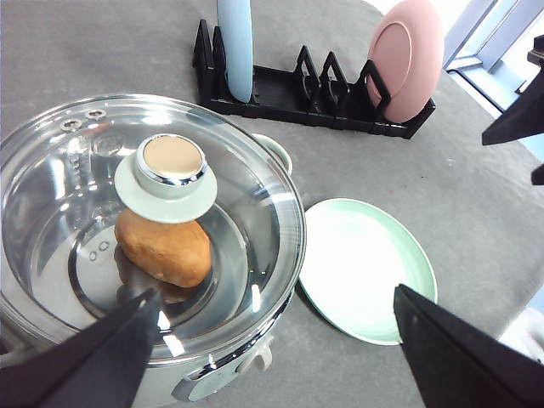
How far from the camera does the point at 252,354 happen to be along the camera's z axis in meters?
0.292

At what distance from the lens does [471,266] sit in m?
0.597

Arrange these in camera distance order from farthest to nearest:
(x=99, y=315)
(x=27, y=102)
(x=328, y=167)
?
(x=328, y=167) → (x=27, y=102) → (x=99, y=315)

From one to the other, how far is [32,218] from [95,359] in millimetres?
275

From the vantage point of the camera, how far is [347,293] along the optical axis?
0.487m

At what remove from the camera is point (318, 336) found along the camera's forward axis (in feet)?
1.446

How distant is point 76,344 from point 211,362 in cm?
19.0

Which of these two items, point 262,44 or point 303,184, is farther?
point 262,44

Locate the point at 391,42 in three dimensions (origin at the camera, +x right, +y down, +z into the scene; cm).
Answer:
(18.3, -27.1, 65.6)

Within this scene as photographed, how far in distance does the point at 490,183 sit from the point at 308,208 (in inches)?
16.72

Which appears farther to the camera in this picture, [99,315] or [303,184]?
[303,184]

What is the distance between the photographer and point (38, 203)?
31.4 centimetres

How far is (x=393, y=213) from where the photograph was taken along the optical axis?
60.7 cm

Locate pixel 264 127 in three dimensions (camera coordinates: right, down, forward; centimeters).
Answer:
(-3.0, -12.4, 62.6)

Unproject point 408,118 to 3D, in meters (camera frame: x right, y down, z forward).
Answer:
(0.218, -0.147, 0.673)

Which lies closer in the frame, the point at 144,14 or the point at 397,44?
the point at 397,44

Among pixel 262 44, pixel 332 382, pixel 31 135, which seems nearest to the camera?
pixel 31 135

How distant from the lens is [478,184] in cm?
73.7

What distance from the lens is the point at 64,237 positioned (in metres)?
0.353

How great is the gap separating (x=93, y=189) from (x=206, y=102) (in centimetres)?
27.1

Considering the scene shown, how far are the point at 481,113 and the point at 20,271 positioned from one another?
965 mm

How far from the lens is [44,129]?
30.8cm

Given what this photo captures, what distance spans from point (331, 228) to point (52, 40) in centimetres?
50.1
